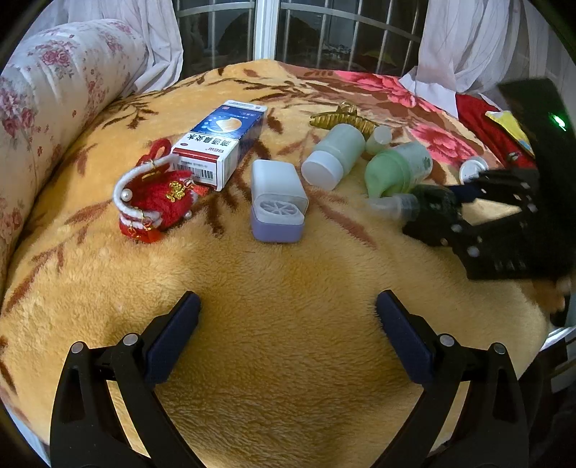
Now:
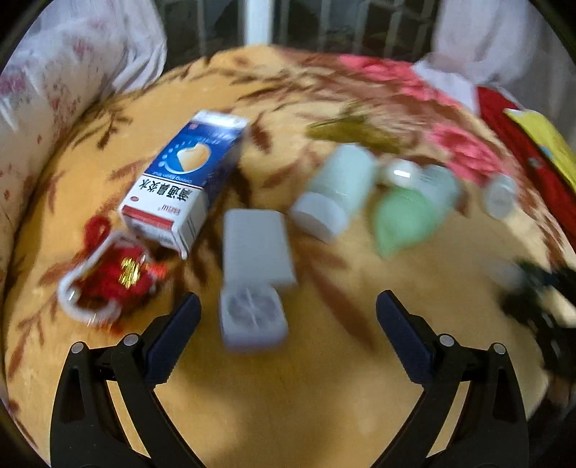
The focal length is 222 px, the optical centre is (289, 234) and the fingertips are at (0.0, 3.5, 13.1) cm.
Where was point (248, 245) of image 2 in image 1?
[272, 177]
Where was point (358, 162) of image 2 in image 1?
[353, 134]
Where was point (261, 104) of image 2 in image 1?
[272, 104]
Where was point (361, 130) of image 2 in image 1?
[354, 121]
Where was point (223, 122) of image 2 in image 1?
[248, 107]
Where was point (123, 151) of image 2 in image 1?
[155, 130]
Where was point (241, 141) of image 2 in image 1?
[261, 122]
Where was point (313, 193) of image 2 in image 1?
[319, 151]
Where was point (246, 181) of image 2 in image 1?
[265, 149]
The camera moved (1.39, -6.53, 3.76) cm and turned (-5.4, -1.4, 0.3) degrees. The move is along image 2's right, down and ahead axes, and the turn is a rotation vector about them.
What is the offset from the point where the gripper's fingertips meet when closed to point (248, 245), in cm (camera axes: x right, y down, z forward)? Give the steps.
Match in image 1: (272, 177)
Lens distortion: small
Without the rotation = (272, 177) rotated by (5.4, 1.4, -0.3) degrees = (277, 154)
Shift in y = 154 - 245 = -91 px
Pixels from centre = 154 - 234 = -80 px
Depth = (focal length * move down - pixels from centre * move ahead) / shift = (222 * (-6.53) - (-80) * 3.76) / (-91) = (-1449.66 - (-300.8)) / (-91) = -1148.86 / (-91) = 12.6 cm
Right of the camera = (x - centre x) * depth / focal length = (248 - 289) * 12.6 / 222 = -2.3 cm
Down from the camera = (y - centre y) * depth / focal length = (245 - 234) * 12.6 / 222 = 0.6 cm
Offset = (right, down, depth) - fingertips = (-2.3, 0.6, 12.6) - (0.0, 3.5, 13.1) = (-2.3, -2.9, -0.5) cm
If I closed now, would that point be between the fingertips? no
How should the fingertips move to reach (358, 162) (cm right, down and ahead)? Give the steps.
Match in image 1: (353, 134)
Lens distortion: too large to triangulate
Depth: about 14.5 cm
Right of the camera: about 4.8 cm
Down from the camera: about -5.1 cm
Offset = (right, down, depth) - fingertips = (4.8, -5.1, 14.5) - (0.0, 3.5, 13.1) = (4.8, -8.6, 1.4) cm
If I closed now, would that point be between the fingertips? no
